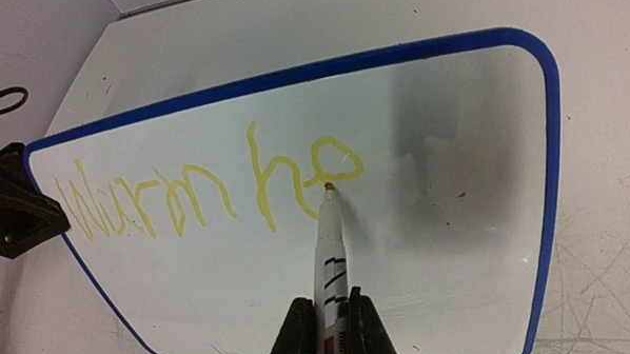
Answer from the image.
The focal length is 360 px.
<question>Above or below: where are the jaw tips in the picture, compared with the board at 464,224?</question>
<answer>below</answer>
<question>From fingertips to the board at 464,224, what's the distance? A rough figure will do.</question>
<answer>~74 mm</answer>
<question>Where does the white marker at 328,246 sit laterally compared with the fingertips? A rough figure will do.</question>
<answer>3 mm left</answer>
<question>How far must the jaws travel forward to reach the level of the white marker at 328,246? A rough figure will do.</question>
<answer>~23 mm</answer>
